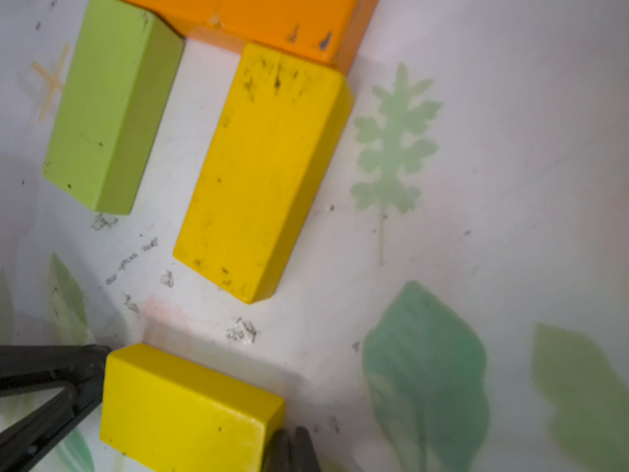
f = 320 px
The physical width of the green block at 126,59 comes out to 1.3 inches.
From the orange block at 299,7 to the yellow block at 195,424 it is 4.3 inches.
From the lens, the green block at 126,59 is about 3.8 inches away.
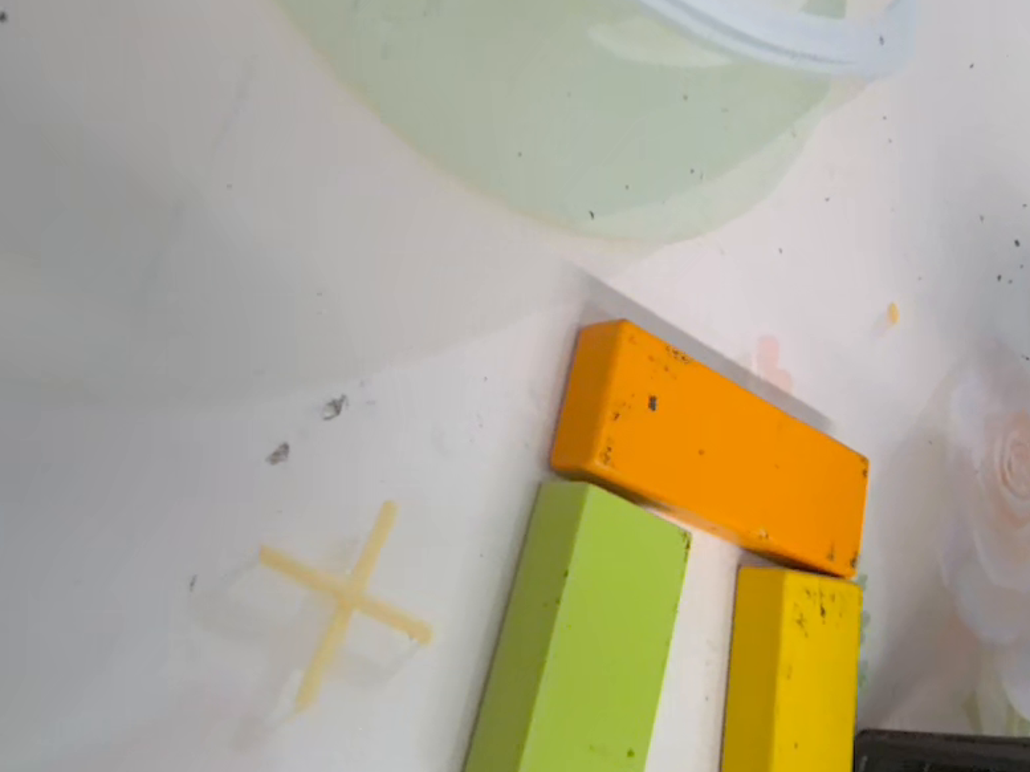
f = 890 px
The physical width of the orange block at 666,430 comes out to 1.2 inches.
From the green block at 560,740 to the orange block at 666,430 it is 2.2 inches.
From the lens, the yellow block at 789,695 is about 7.6 inches away.
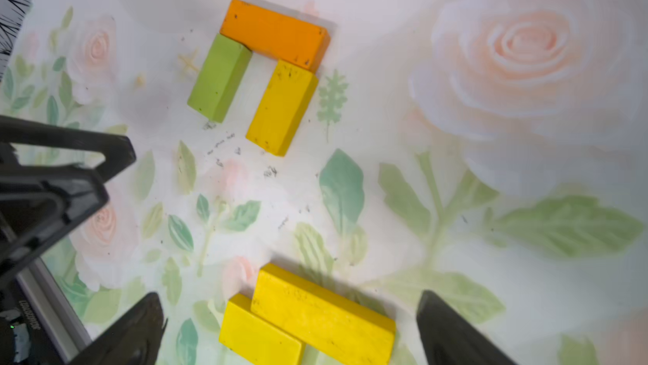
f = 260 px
The physical width of the separate yellow block at 291,86 comes out to 1.3 inches.
From the separate yellow block at 291,86 to the green block at 219,79 it is 2.6 inches.
From the lens, the separate yellow block at 291,86 is about 7.3 inches away.
